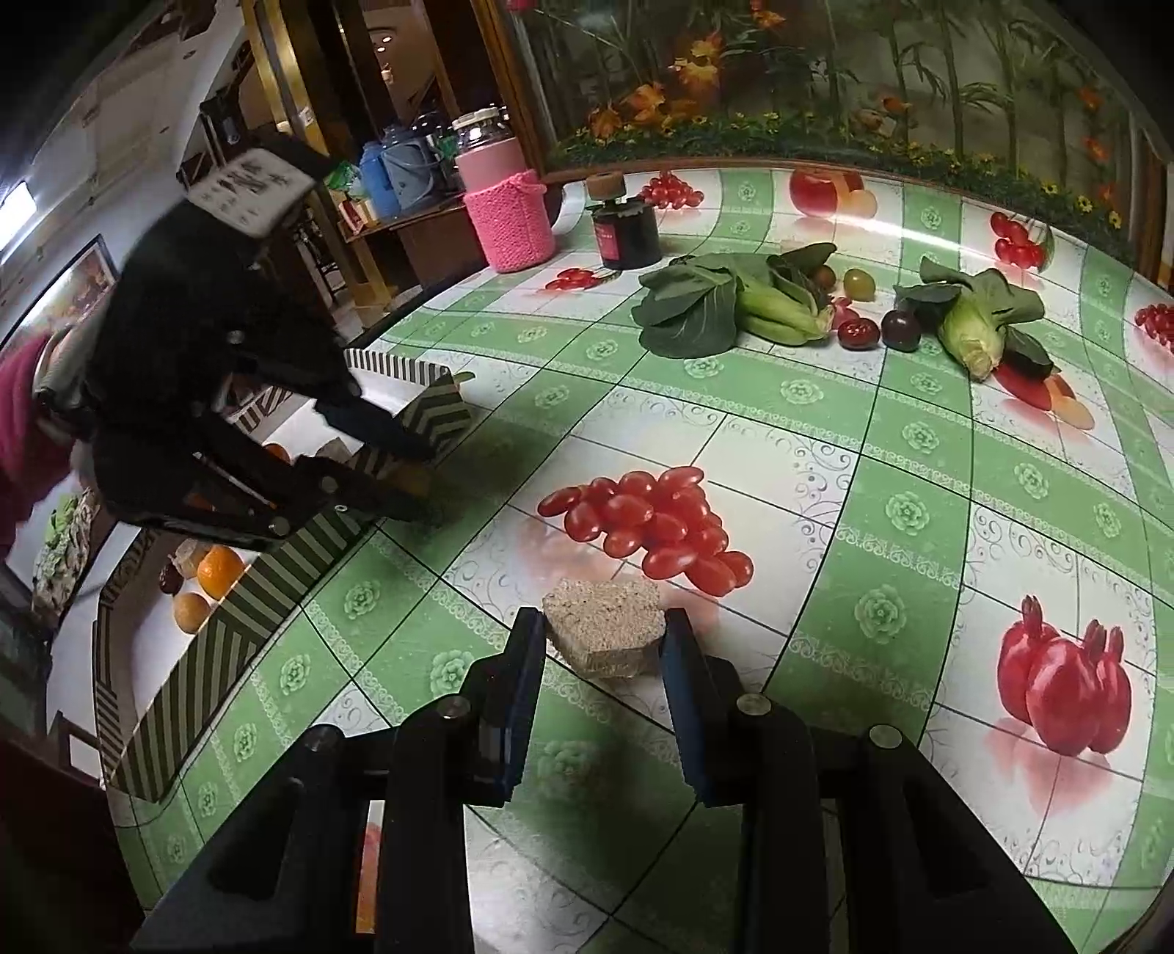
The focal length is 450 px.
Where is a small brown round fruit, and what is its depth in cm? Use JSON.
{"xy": [858, 282], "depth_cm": 25.8}
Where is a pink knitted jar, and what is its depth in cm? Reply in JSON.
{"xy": [507, 213], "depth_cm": 37.4}
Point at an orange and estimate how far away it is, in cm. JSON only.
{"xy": [221, 568], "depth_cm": 18.7}
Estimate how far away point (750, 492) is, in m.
0.178
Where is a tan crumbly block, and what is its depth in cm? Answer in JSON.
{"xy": [605, 627], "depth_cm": 10.8}
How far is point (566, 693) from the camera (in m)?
0.142
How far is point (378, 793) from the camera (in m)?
0.061
